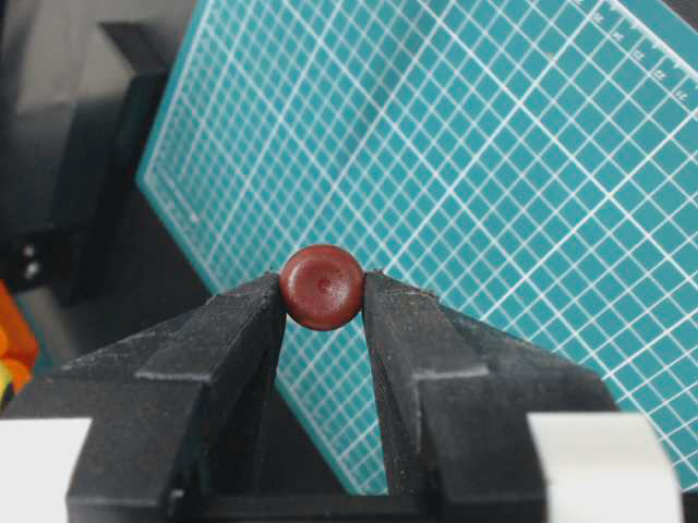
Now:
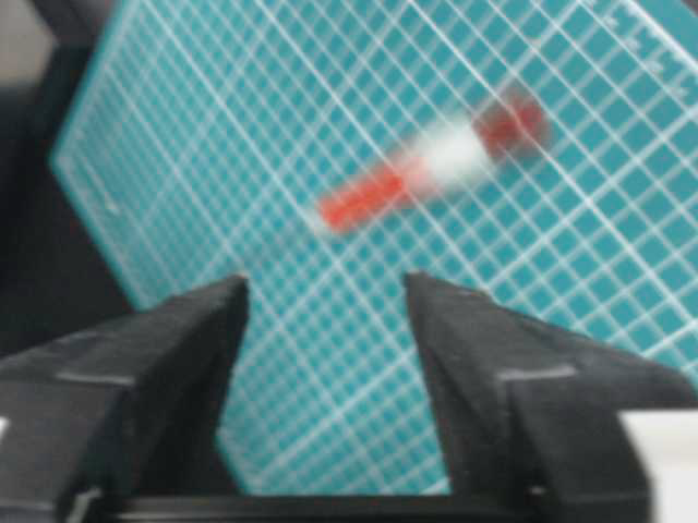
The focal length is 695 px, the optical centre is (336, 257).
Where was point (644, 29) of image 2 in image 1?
[646, 41]
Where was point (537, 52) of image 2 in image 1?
[554, 65]
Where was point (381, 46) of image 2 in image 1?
[416, 63]
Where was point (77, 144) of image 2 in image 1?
[160, 162]
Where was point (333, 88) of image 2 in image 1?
[377, 102]
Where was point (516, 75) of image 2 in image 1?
[537, 85]
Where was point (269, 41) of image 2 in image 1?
[319, 62]
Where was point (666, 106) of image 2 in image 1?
[674, 108]
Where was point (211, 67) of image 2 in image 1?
[269, 86]
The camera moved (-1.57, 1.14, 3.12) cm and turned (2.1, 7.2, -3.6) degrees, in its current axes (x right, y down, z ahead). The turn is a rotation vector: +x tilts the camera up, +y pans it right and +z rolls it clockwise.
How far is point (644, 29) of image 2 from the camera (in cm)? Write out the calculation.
Match in image 1: (646, 41)
Lens distortion: small
Corrected for the turn = (646, 41) rotated by (-2.1, -7.2, 3.6) degrees = (555, 94)
Disparity in x = 555 − 644 = -89 px
Pixels from centre = 555 − 336 = 219 px
Depth = (focal length × move right − pixels from centre × move ahead) ÷ disparity = (695 × (-1.57) − 219 × 3.12) ÷ (-89) = (-1091.15 − 683.28) ÷ (-89) = -1774.43 ÷ (-89) = 19.9 cm
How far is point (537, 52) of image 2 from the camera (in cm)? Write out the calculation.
Match in image 1: (554, 65)
Lens distortion: small
Corrected for the turn = (554, 65) rotated by (-2.1, -7.2, 3.6) degrees = (470, 108)
Disparity in x = 470 − 537 = -67 px
Pixels from centre = 470 − 336 = 134 px
Depth = (focal length × move right − pixels from centre × move ahead) ÷ disparity = (695 × (-1.57) − 134 × 3.12) ÷ (-67) = (-1091.15 − 418.08) ÷ (-67) = -1509.23 ÷ (-67) = 22.5 cm
